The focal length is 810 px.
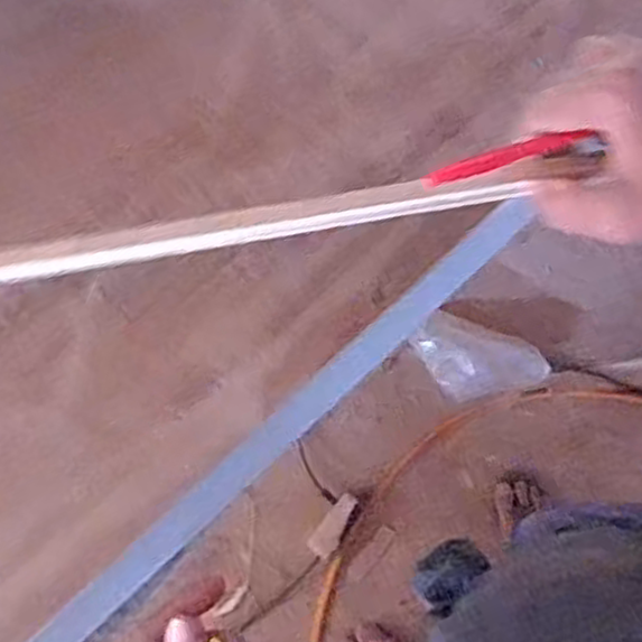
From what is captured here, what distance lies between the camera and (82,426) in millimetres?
450

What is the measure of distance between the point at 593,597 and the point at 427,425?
1.099 m

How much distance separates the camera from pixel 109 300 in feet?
1.538

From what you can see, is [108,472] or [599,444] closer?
[108,472]

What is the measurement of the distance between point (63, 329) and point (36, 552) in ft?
0.388

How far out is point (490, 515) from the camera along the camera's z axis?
55.15 inches

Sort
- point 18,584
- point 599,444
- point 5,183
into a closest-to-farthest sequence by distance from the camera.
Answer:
point 18,584
point 5,183
point 599,444

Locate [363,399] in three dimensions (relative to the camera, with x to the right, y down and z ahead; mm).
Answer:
(78, 138, 1479)

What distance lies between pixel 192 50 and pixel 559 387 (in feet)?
3.572

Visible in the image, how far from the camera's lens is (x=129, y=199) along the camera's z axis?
1.575 ft

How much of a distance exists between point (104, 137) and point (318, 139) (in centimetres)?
13.0

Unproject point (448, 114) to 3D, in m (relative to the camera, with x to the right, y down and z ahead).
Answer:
(0.078, -0.126, 0.485)

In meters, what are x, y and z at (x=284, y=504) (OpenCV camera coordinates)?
(-0.061, 0.305, 1.400)

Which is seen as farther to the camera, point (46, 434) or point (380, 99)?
point (380, 99)

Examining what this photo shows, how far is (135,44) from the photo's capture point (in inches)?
19.76

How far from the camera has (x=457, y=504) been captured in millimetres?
1414

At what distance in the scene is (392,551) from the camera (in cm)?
142.7

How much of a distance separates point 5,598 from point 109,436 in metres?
0.094

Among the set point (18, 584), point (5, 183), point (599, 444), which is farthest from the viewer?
point (599, 444)

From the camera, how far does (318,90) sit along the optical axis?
0.497 metres

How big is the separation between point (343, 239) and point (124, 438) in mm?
164

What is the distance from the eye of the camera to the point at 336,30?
50.4 centimetres

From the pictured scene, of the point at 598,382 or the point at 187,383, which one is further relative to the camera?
the point at 598,382
